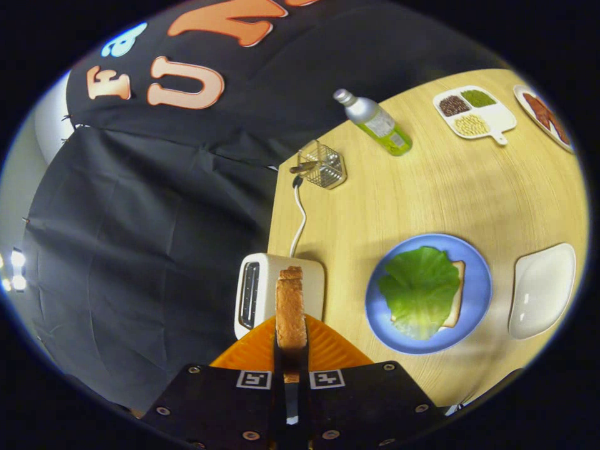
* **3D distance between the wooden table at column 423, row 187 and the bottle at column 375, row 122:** 153 mm
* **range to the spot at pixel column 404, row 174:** 353 mm
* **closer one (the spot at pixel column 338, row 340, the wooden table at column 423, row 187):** the spot at pixel column 338, row 340
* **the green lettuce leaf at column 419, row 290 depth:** 243 mm
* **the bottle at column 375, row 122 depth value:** 281 mm
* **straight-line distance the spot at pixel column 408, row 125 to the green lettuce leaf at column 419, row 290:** 384 mm
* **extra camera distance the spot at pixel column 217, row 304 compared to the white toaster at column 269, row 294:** 474 mm
